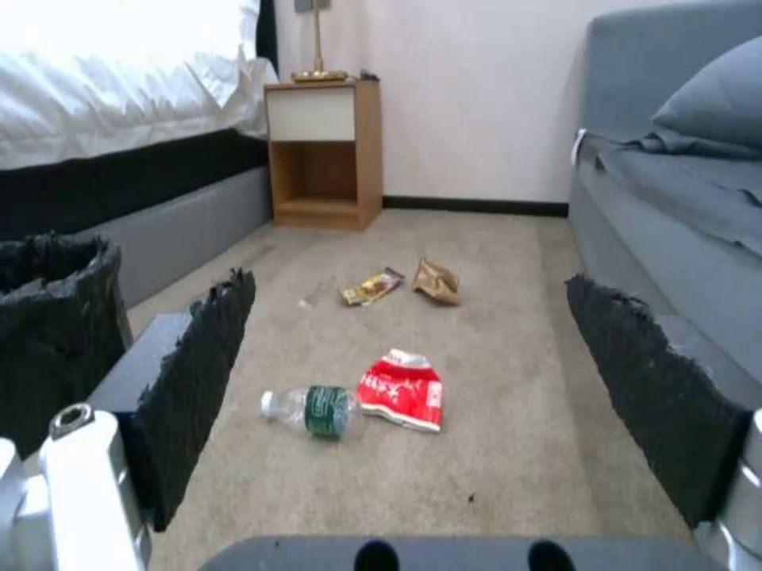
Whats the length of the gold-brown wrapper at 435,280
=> It comes to about 136 mm.
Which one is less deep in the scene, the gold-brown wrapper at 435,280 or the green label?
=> It's the green label.
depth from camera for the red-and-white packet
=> The camera is 703 mm from the red-and-white packet.
